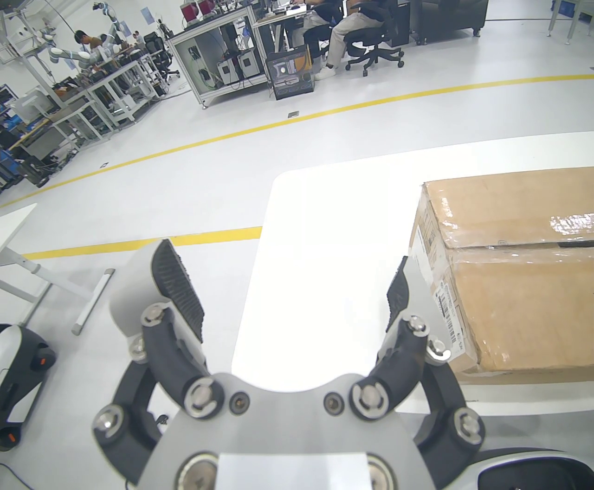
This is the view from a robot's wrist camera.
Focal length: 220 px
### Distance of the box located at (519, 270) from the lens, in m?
The depth is 0.212 metres.

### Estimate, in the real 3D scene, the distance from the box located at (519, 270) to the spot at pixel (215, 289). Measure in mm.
Straight line: 1246 millimetres.

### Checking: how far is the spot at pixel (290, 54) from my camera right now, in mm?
The spot at pixel (290, 54) sits about 2307 millimetres away.

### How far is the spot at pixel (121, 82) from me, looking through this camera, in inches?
Looks like 151.4 inches.

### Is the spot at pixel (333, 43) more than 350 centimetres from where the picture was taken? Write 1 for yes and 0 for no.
0

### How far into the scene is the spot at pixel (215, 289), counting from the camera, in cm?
Approximately 125.3 centimetres.

